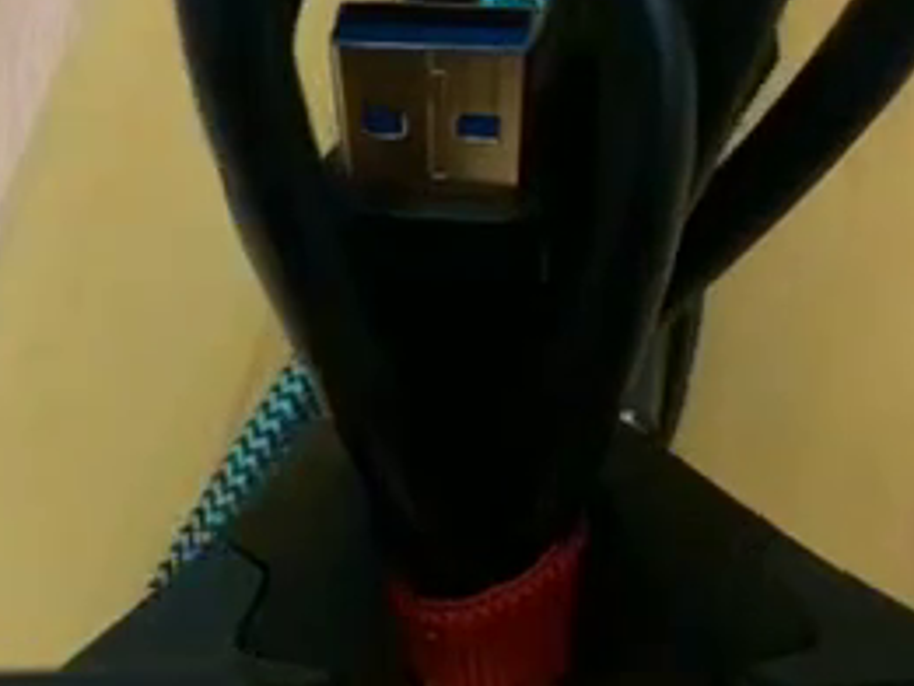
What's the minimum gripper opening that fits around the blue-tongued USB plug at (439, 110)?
1.3 cm
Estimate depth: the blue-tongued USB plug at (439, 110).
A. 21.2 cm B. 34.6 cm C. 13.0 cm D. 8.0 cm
D. 8.0 cm
